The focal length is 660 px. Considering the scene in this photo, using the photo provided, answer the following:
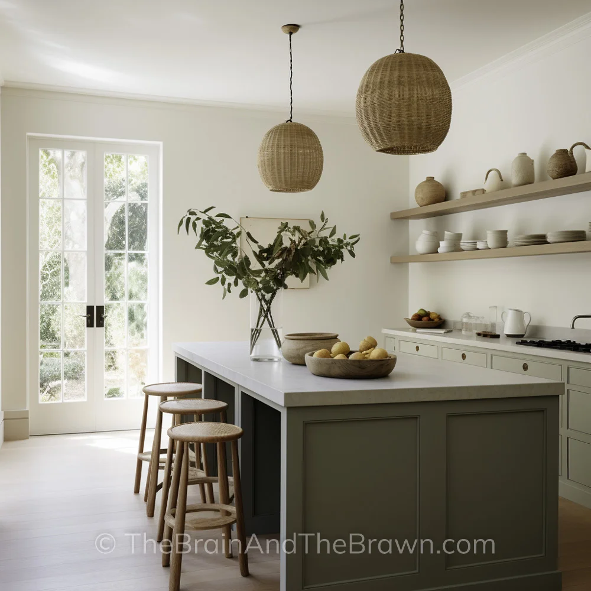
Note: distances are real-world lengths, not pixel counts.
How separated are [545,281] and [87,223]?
12.0 ft

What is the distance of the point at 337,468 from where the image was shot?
90.0 inches

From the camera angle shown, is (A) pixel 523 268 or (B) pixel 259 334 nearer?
(B) pixel 259 334

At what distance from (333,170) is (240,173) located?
2.96 feet

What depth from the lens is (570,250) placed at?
155 inches

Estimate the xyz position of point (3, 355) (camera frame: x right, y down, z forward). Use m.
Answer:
(-2.34, 0.48, 5.25)

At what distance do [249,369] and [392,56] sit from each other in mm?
1425

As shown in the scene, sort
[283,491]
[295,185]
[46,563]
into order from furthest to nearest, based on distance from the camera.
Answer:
[295,185]
[46,563]
[283,491]

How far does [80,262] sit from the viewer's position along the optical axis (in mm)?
5543

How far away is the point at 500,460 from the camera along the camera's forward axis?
246cm

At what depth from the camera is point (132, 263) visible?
5688 millimetres

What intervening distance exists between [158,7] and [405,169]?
10.5 ft

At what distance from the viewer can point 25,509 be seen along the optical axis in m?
3.56

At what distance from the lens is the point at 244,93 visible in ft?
18.1

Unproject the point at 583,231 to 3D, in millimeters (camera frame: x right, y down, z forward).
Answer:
(1752, -390, 3984)

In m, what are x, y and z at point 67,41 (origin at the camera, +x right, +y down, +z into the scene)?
(-1.52, -1.69, 4.36)

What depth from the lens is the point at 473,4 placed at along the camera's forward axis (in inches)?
148

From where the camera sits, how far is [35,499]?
3.72 metres

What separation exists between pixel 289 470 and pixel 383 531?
0.43 meters

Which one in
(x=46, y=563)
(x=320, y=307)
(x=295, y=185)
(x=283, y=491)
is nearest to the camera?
(x=283, y=491)

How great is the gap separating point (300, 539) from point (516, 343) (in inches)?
97.2

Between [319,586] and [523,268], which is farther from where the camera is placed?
[523,268]

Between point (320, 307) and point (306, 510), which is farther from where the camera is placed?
point (320, 307)
